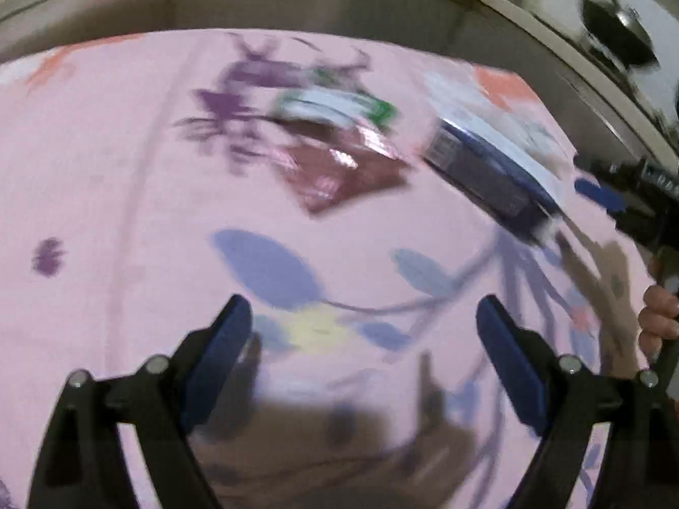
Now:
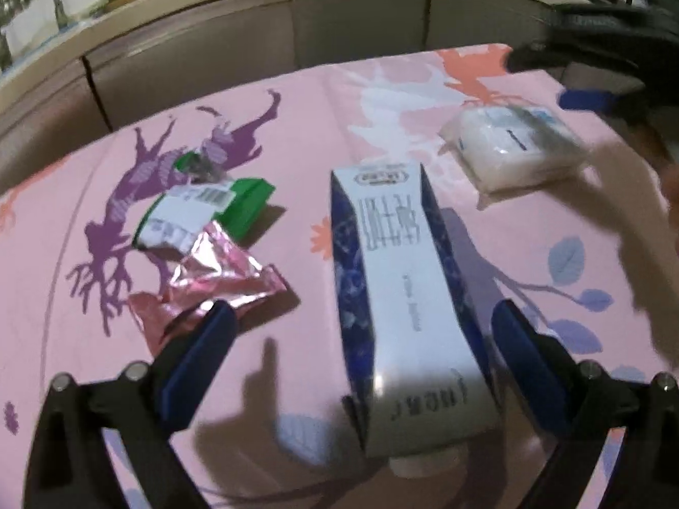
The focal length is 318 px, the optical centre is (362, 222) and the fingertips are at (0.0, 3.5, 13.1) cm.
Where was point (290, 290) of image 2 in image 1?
[405, 178]
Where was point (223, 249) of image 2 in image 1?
[379, 136]
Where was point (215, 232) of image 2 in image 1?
[371, 125]
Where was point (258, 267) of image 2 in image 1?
[400, 155]
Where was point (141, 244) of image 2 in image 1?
[281, 116]
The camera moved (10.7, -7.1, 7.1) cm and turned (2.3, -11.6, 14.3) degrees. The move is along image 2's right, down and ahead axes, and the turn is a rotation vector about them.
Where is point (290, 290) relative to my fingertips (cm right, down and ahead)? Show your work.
Match in image 1: (405, 178)
Lens distortion: small
Corrected for the turn = (405, 178) rotated by (-2.3, 11.6, -14.3) degrees = (461, 171)
Shift in x = 461 - 290 = 171 px
Pixels from centre = 461 - 362 = 99 px
Depth = (focal length * move right - pixels from centre * move ahead) / shift = (318 * 10.7 - 99 * 7.1) / 171 = (3402.6 - 702.9) / 171 = 2699.7 / 171 = 15.8 cm
Right of the camera ~ -3.7 cm
Down from the camera ~ 3.5 cm
From the fingertips = (right, down, depth) - fingertips = (-3.7, 3.5, 15.8) - (0.0, 3.5, 13.1) = (-3.7, 0.0, 2.7) cm
Would the fingertips close on that exact spot? no
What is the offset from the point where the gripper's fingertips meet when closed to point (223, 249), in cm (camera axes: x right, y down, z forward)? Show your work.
Match in image 1: (379, 136)
Lens distortion: small
Corrected for the turn = (379, 136) rotated by (-2.3, 11.6, -14.3) degrees = (423, 138)
Shift in x = 423 - 223 = 200 px
Pixels from centre = 423 - 362 = 61 px
Depth = (focal length * move right - pixels from centre * move ahead) / shift = (318 * 10.7 - 61 * 7.1) / 200 = (3402.6 - 433.1) / 200 = 2969.5 / 200 = 14.8 cm
Right of the camera ~ -7.0 cm
Down from the camera ~ 1.4 cm
From the fingertips = (right, down, depth) - fingertips = (-7.0, 1.4, 14.8) - (0.0, 3.5, 13.1) = (-7.0, -2.1, 1.7) cm
Would the fingertips close on that exact spot? no
